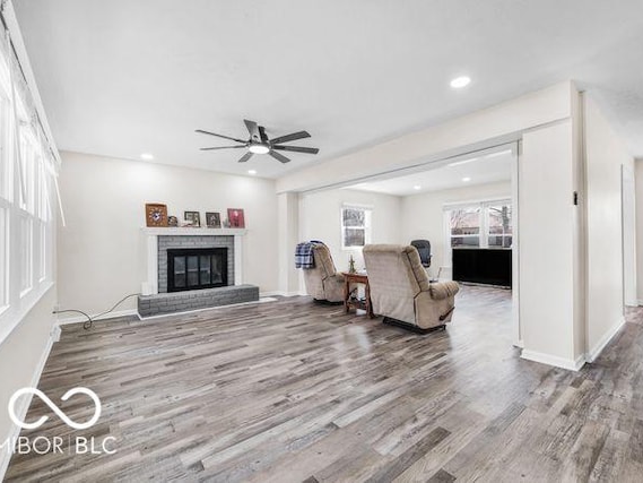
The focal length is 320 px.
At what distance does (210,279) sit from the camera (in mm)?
5863

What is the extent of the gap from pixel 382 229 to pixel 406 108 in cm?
579

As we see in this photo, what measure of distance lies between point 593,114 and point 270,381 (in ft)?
12.8

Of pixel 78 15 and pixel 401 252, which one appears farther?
pixel 401 252

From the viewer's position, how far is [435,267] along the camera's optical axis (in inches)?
339

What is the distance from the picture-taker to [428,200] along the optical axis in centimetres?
880

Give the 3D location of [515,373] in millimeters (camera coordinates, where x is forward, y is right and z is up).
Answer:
(2612, 1609, -1095)

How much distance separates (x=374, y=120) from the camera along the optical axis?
11.7 feet

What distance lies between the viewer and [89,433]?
1.85 m

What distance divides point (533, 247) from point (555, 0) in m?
1.92

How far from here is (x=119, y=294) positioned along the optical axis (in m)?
4.88

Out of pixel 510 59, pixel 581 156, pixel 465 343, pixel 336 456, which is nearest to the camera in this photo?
pixel 336 456

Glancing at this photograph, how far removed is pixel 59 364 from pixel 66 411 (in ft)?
3.50

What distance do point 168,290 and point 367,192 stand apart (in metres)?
5.45

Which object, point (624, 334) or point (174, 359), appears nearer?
point (174, 359)

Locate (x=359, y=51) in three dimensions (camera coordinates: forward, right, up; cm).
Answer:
(228, 28, 137)

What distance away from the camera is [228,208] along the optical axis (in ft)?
19.9

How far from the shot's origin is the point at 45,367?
9.35 ft

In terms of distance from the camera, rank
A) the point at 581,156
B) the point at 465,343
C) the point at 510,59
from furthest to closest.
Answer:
the point at 465,343 → the point at 581,156 → the point at 510,59

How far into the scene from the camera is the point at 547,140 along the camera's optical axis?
2.80 metres

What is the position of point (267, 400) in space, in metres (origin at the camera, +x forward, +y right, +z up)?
(2.22, -0.38, -1.12)

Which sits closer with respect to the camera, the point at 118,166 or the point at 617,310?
the point at 617,310

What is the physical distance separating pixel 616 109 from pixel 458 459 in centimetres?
376
